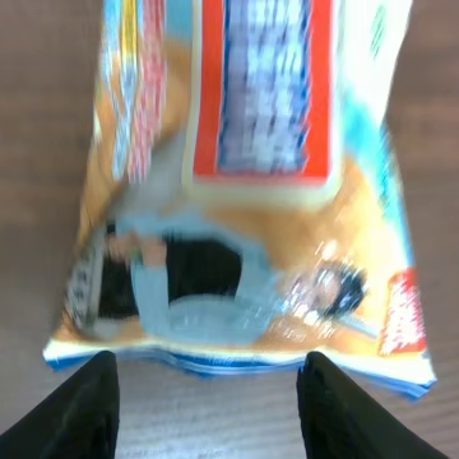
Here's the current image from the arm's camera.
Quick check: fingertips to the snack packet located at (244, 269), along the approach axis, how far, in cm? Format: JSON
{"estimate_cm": 3.9}
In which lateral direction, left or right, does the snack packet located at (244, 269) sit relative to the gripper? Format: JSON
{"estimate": "right"}
